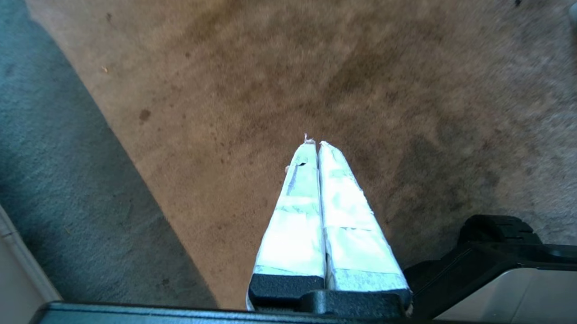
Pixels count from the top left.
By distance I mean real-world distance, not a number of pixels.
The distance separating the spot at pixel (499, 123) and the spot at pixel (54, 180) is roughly 853 mm.
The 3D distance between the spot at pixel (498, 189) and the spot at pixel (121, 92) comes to 735 mm.
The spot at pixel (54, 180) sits 565 mm from the camera.
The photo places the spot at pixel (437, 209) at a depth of 552 mm.
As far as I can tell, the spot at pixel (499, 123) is 532 mm from the camera.
